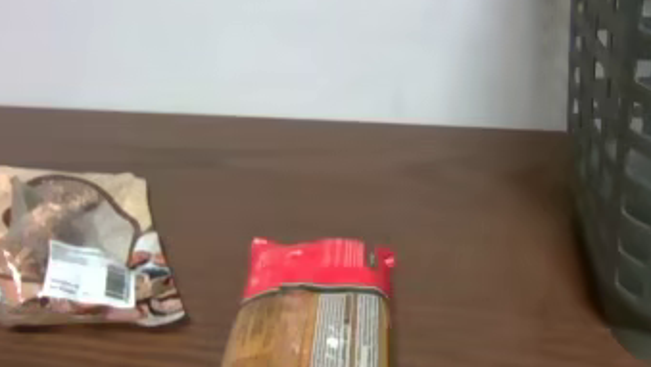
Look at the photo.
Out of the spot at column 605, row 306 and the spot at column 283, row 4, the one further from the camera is the spot at column 283, row 4.
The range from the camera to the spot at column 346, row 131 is 623 mm.
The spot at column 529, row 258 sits 415 mm from the camera.
